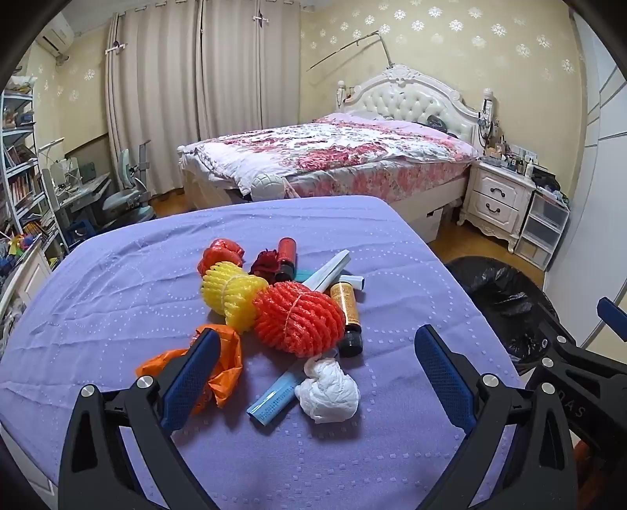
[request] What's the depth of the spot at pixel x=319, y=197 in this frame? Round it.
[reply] approx. 47 cm
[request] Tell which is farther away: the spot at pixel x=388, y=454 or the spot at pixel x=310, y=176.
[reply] the spot at pixel x=310, y=176
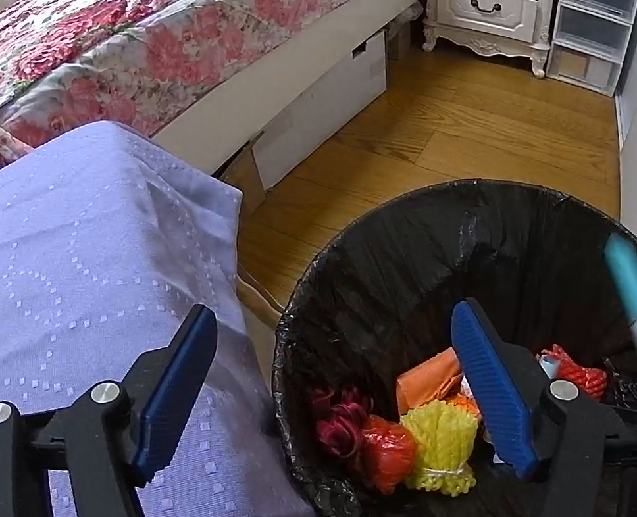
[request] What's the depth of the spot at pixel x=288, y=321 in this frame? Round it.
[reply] approx. 24 cm
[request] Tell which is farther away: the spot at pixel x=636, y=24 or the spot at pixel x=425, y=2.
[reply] the spot at pixel x=425, y=2
